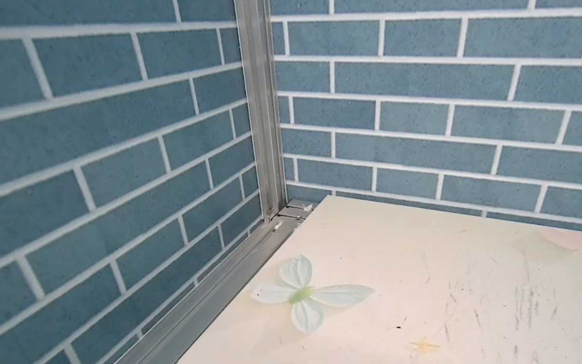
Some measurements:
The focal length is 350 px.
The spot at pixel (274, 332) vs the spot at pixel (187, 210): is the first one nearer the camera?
Yes
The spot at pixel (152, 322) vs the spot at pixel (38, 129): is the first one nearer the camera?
No
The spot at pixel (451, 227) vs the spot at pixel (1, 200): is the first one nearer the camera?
No
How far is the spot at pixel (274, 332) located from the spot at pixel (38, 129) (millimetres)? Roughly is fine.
~225 mm
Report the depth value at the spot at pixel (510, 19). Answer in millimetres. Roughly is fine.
~383 mm
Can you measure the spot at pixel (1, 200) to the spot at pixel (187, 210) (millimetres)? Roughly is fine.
~176 mm
